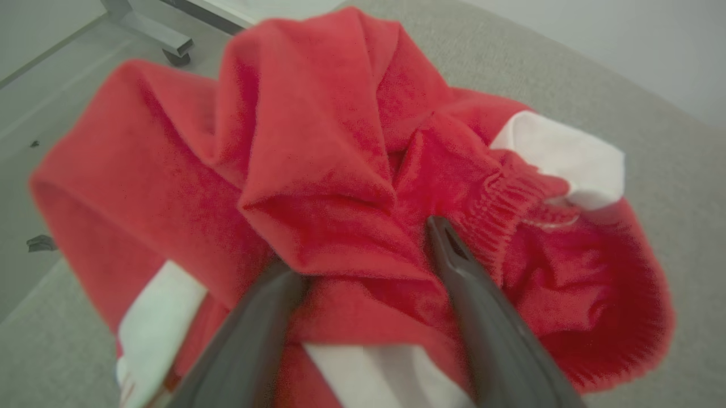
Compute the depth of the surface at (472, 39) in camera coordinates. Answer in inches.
7.3
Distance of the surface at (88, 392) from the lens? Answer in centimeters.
8.2
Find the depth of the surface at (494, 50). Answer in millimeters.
181
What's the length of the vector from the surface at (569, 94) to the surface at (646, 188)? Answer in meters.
0.071
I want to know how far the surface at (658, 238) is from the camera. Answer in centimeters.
11.9
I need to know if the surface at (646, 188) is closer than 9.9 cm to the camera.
no
